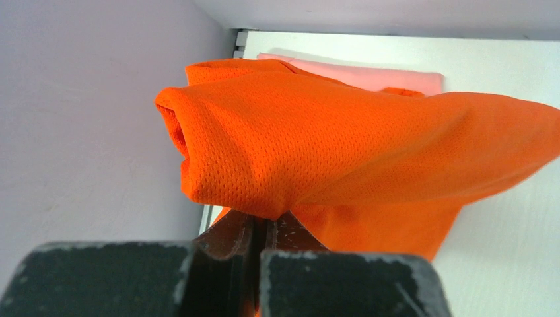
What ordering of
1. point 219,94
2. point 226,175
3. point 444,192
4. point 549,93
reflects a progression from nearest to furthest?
point 226,175 < point 219,94 < point 444,192 < point 549,93

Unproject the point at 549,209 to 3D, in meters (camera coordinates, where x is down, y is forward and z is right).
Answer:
(0.046, 0.267, 0.256)

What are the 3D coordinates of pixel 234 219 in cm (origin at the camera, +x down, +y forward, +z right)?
(2.1, 9.9, -1.5)

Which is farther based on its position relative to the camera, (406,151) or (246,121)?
(406,151)

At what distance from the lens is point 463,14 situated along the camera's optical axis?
0.924 ft

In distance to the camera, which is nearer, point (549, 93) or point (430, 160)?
point (430, 160)

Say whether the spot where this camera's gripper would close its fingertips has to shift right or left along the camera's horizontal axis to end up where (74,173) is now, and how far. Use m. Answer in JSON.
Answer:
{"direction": "left", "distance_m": 0.205}

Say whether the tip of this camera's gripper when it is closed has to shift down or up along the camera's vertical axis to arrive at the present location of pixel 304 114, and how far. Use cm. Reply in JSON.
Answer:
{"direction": "up", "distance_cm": 3.4}

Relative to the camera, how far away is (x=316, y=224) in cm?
16.1

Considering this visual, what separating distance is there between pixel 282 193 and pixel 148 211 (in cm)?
34.5

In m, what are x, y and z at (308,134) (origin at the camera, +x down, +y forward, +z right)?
(-0.009, 0.099, 0.010)

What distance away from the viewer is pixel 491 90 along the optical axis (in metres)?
0.29

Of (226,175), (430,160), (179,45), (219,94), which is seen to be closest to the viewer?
(226,175)

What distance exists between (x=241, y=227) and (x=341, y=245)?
10.9 centimetres

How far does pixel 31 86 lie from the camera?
245 mm

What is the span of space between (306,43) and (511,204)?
0.972 ft

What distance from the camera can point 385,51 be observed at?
1.108 feet

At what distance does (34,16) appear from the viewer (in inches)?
9.38

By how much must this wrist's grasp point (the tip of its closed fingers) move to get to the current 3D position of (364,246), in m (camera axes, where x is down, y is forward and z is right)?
(0.042, 0.049, 0.065)

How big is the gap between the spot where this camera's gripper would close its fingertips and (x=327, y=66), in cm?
23.9

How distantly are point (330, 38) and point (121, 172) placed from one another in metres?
0.31

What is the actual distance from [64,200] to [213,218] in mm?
193

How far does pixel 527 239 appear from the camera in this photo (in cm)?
27.3

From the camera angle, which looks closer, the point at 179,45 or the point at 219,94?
the point at 219,94

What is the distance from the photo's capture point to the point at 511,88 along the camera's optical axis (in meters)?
0.28

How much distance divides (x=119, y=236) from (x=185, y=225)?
0.12m

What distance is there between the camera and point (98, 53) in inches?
11.37
